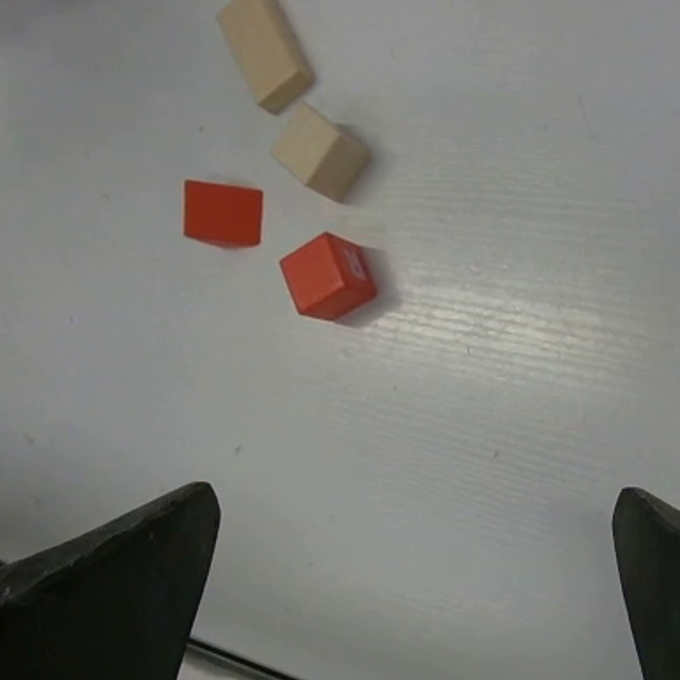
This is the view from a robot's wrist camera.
Input: Which horizontal direction, as seen in the wrist camera image, should the tan slab @ (268, 50) be moved so it's aligned with the gripper?
Output: right
Input: is the red wedge @ (224, 213) on the left or right of the robot's hand in this shot?
Output: left
Input: Which is farther from the gripper's fingertips, the red cube @ (326, 275) or the tan cube @ (319, 149)?
Output: the tan cube
